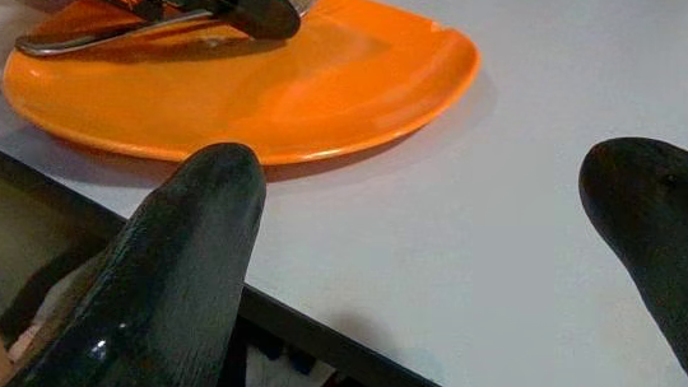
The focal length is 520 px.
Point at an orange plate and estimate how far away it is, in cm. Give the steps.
Position in the image: (342, 80)
Edge pixels: (42, 128), (475, 46)
Apparent size = √((475 − 42)² + (128 − 46)²) = 441 px
Physical size ≈ 20.8 cm
Depth = focal length × physical size ÷ apparent size = 520 × 20.8 ÷ 441 = 24.5 cm
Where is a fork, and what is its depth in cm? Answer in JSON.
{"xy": [163, 21], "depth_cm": 25.8}
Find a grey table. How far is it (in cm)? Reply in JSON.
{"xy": [525, 159], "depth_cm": 22.7}
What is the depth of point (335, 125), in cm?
23.1
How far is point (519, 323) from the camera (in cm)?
15.3
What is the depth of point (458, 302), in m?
0.158
